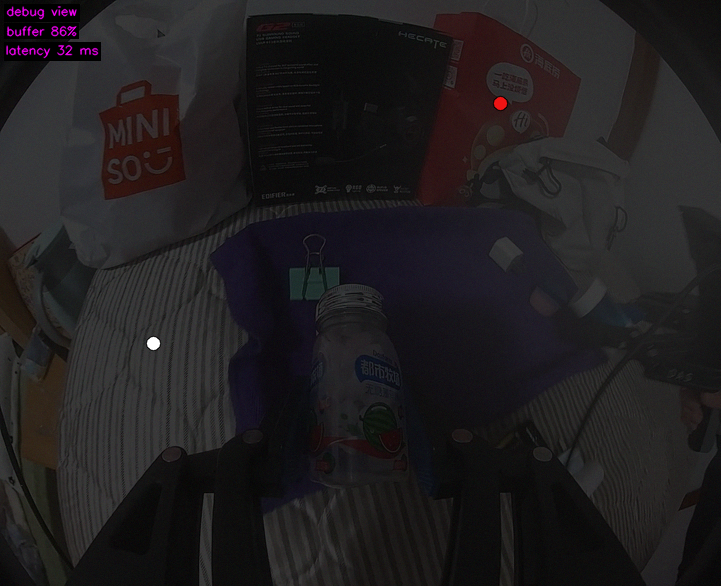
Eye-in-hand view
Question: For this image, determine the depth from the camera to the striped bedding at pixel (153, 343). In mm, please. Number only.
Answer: 193

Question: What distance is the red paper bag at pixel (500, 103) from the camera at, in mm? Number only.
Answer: 221

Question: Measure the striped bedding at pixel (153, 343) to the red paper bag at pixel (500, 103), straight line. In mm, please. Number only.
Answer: 439

